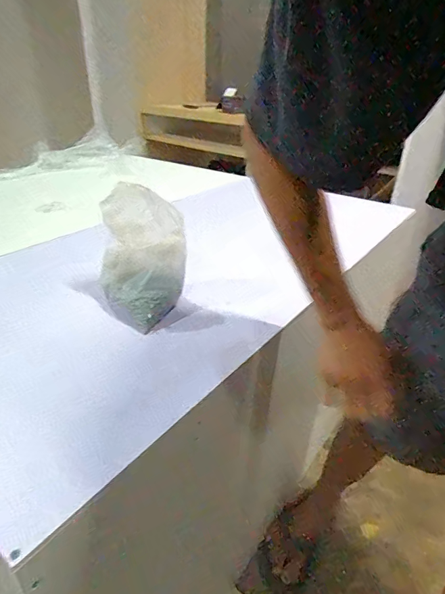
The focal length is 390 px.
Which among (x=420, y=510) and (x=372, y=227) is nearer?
(x=372, y=227)

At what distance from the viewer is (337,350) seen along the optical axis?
0.47 meters

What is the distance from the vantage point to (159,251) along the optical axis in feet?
1.88

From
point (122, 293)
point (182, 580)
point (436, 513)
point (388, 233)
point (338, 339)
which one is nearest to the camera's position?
point (388, 233)

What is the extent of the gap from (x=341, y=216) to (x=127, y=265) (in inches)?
12.40

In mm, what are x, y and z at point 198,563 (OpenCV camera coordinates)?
(-52, 574, 829)

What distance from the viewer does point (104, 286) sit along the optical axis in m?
0.58

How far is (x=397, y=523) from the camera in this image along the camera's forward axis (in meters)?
0.92

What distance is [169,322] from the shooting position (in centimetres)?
57.2

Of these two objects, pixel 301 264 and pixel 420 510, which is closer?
pixel 301 264

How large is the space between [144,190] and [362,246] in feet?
1.05

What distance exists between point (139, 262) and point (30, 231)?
676 millimetres

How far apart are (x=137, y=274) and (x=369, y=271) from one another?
323 mm

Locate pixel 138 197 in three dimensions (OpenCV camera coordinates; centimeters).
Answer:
(-12.5, -14.8, 57.4)

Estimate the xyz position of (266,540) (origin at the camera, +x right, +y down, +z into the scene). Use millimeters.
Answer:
(102, 560, 887)

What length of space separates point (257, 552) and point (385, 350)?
0.68 meters

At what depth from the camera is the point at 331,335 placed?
18.91 inches

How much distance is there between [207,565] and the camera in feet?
2.72

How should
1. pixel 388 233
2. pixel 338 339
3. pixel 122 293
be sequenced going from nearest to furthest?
pixel 388 233 → pixel 338 339 → pixel 122 293

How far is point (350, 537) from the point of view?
2.968 feet

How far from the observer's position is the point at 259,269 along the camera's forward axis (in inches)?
29.42

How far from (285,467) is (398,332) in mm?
671

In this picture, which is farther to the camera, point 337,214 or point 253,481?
point 253,481
